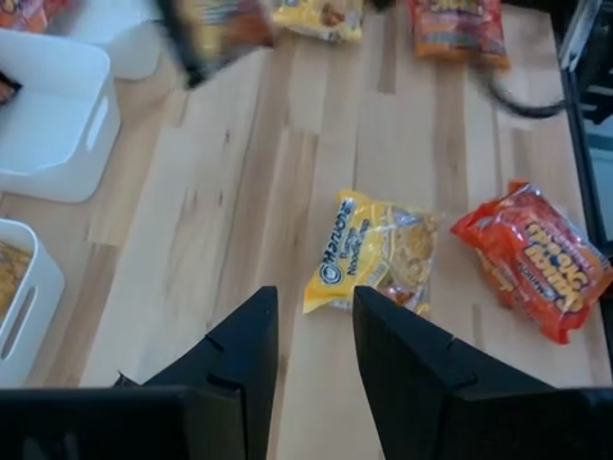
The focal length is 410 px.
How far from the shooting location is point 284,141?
18.60 inches

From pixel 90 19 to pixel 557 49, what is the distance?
25.22 inches

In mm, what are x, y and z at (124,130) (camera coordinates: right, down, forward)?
(-201, -109, 444)

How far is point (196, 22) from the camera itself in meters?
0.289

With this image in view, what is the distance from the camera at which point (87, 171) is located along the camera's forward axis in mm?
378

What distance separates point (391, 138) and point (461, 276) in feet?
0.585

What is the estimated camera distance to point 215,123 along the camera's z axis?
46.6 centimetres

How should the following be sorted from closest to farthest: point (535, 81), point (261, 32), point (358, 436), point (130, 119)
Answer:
point (261, 32), point (358, 436), point (130, 119), point (535, 81)

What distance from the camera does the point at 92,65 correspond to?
39.7cm

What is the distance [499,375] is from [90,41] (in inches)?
22.37

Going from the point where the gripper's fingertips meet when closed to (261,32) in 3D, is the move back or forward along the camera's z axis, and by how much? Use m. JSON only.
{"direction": "forward", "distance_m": 0.215}

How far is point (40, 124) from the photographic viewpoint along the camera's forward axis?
42.5cm

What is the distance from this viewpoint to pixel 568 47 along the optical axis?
594 millimetres

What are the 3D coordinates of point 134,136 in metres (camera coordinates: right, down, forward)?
(-0.189, -0.103, 0.443)

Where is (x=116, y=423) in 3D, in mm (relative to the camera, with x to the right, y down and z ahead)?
(-16, 17, 34)

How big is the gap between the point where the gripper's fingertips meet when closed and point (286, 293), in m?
0.296

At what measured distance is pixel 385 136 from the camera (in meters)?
0.500

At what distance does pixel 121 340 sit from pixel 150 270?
6.9 centimetres

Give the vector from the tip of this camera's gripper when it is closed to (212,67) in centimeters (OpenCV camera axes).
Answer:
(-7.1, -14.0, 19.1)

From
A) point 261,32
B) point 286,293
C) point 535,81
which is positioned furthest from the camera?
point 535,81

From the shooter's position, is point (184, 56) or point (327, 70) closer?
point (184, 56)

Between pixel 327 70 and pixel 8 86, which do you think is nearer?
pixel 8 86

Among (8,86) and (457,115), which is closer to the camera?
(8,86)

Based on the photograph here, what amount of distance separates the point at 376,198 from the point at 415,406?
1.319 ft

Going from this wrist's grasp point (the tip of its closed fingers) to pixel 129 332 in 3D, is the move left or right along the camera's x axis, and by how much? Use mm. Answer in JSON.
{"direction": "left", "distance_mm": 162}

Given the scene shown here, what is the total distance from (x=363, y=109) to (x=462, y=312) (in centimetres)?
26.0

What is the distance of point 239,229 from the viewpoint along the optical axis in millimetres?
420
